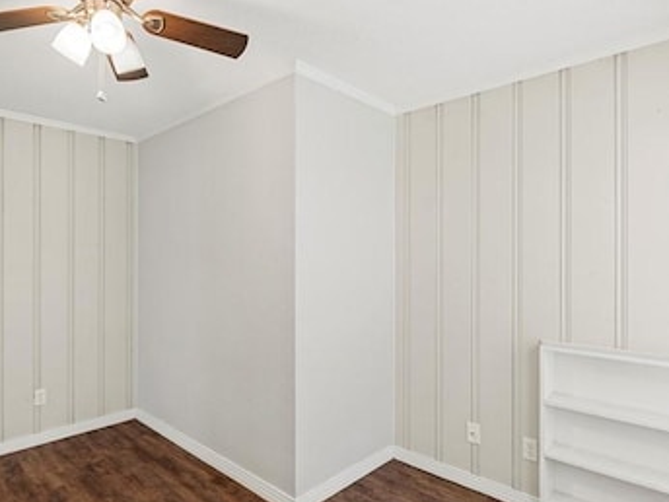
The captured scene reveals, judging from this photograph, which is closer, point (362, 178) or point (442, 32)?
point (442, 32)

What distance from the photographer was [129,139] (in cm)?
382

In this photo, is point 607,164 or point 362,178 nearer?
point 607,164

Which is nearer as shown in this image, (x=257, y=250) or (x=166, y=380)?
(x=257, y=250)

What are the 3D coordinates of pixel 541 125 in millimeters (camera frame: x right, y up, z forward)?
(1133, 700, 2682)

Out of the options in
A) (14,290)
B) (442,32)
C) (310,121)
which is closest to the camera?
(442,32)

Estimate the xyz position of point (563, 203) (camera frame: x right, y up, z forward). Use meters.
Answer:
(1.22, 0.26, 2.62)

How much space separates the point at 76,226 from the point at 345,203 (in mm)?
2254

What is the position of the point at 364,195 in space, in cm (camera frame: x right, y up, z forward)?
(17, 36, 304)

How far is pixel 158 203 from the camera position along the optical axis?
361 centimetres

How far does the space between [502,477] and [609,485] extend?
537 millimetres

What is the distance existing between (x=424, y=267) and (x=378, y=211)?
49cm

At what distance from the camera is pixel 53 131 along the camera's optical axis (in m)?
3.38

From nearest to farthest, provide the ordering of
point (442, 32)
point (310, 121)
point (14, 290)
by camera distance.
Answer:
point (442, 32) < point (310, 121) < point (14, 290)

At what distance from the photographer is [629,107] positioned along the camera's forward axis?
2428mm

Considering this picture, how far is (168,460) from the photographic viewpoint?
3054 mm

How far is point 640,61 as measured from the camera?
239 centimetres

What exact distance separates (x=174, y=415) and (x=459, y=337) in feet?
7.16

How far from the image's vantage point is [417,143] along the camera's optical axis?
3.19 metres

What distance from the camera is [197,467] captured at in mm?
2962

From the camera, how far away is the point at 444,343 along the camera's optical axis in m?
3.05

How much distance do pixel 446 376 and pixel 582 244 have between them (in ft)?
3.75

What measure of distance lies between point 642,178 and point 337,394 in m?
1.97
